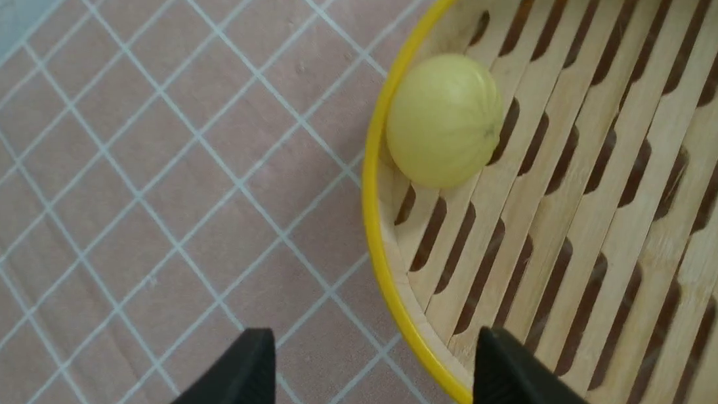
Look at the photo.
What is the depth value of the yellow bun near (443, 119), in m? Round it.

0.23 m

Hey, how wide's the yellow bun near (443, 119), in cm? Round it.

5 cm

